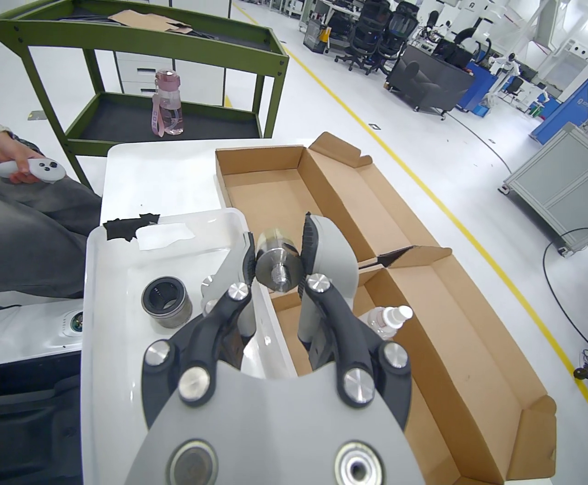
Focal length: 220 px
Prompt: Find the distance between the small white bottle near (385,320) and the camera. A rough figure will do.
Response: 10 in

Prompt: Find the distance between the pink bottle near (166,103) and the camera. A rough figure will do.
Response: 30 in

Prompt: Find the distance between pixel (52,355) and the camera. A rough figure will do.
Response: 17 in

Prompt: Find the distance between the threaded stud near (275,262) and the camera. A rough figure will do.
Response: 4 in

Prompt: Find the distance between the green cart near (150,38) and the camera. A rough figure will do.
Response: 19 in

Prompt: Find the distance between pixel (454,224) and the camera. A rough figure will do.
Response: 64 in

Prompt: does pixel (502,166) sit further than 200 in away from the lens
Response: no

